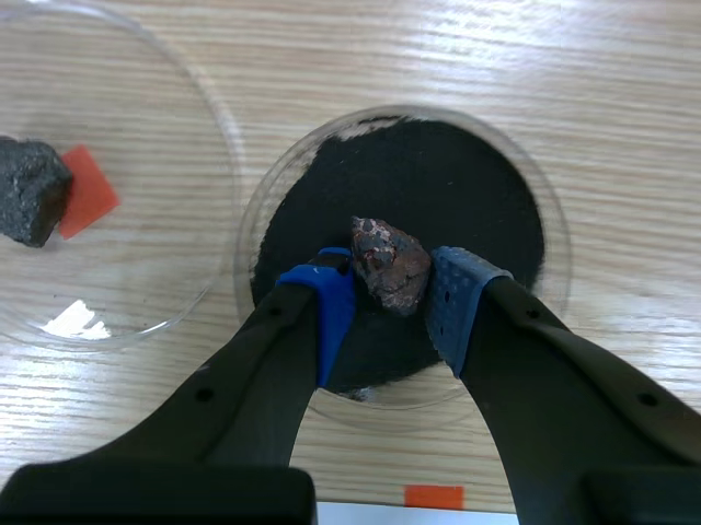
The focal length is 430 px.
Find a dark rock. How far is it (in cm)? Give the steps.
Location: (35, 179)
Edge pixels: (36, 141), (36, 246)
Apparent size = 246 - 141 = 105 px
Physical size ≈ 2.7 cm
Depth = focal length · physical size / apparent size = 430 · 2.7 / 105 = 11.1 cm
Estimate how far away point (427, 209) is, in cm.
12.2
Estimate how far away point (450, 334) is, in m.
0.129
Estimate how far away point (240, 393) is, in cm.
7.7
